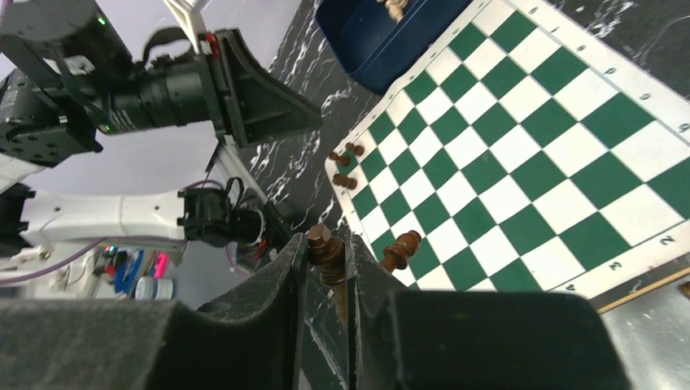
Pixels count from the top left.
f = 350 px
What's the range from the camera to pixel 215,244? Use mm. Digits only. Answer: 570
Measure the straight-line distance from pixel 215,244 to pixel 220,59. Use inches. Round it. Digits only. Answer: 14
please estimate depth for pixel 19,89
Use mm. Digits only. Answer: 298
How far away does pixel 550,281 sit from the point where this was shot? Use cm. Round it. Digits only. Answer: 30
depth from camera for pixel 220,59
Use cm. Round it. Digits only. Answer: 30
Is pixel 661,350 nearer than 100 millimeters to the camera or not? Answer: no
